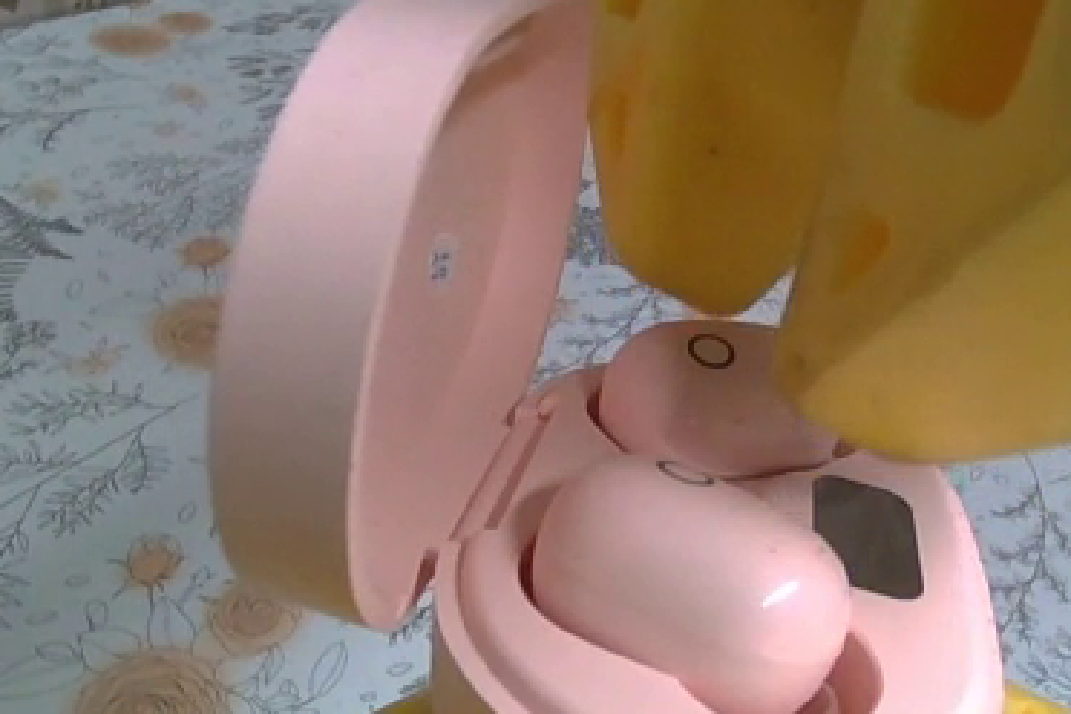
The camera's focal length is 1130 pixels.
Question: If a plate must go to the left of both the seated earbud at (666, 565) and the lid in the image, which one must it go beside, the seated earbud at (666, 565) or the lid?
Answer: the lid

Question: Would turning the camera left swing it away from or toward the lid?
Answer: toward

